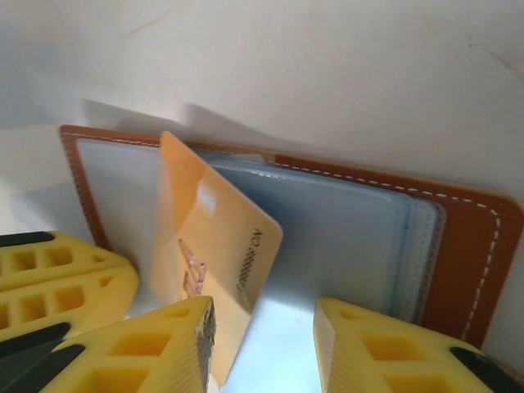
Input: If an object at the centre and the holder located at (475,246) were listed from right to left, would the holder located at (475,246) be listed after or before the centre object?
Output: before
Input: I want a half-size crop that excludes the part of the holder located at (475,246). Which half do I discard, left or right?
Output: right
